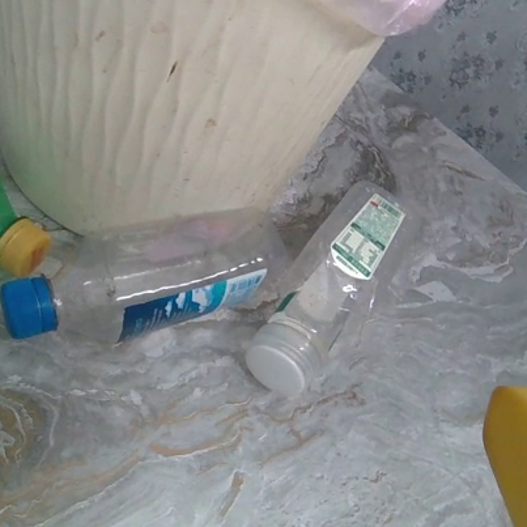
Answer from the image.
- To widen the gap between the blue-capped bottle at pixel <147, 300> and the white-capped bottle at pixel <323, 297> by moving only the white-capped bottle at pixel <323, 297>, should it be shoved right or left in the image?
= right
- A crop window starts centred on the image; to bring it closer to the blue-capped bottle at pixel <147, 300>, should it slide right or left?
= left
